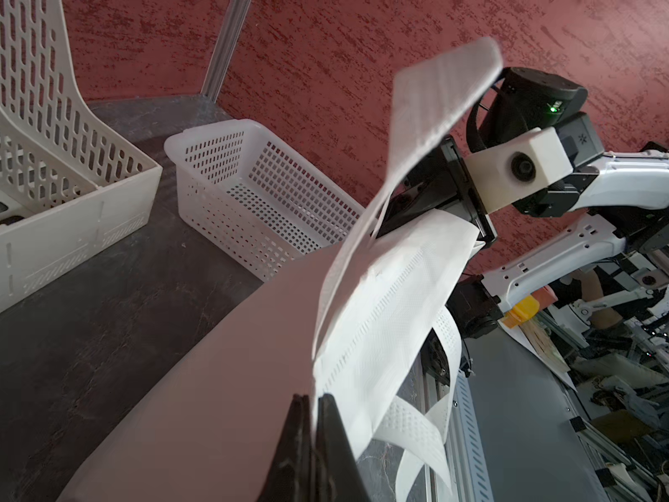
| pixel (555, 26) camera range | 603 mm |
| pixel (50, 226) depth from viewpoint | 211 mm |
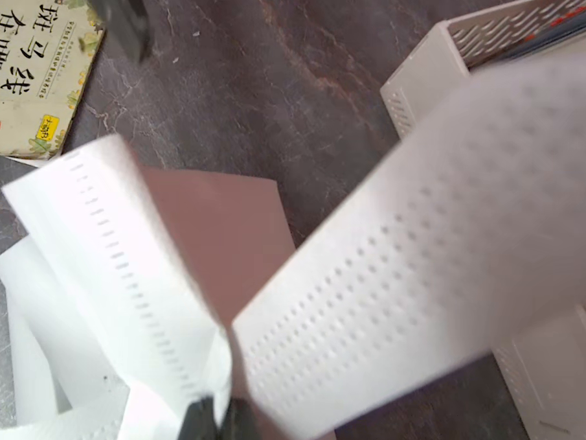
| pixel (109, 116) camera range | 315 mm |
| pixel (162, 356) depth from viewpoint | 90 mm |
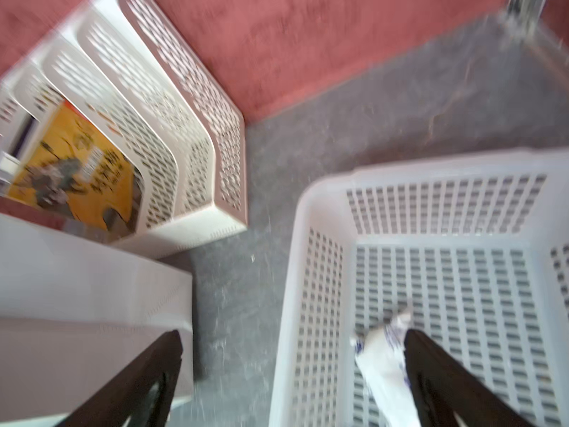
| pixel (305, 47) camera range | 422 mm |
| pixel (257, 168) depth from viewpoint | 462 mm |
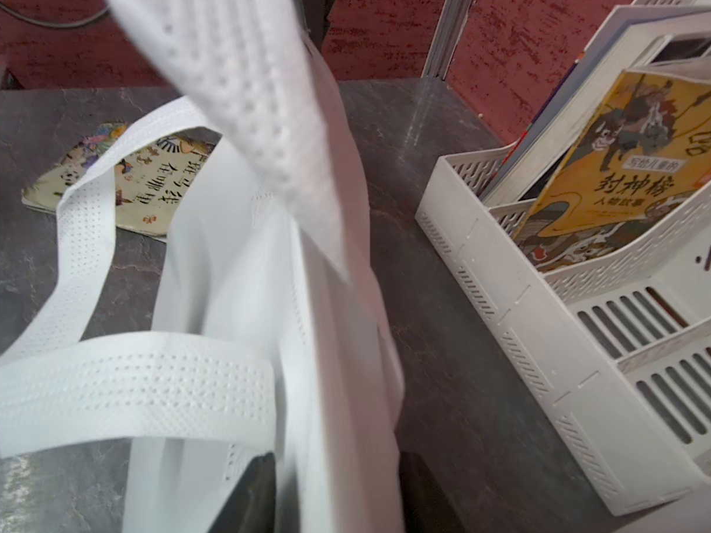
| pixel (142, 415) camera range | 106 mm |
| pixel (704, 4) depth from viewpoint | 371 mm |
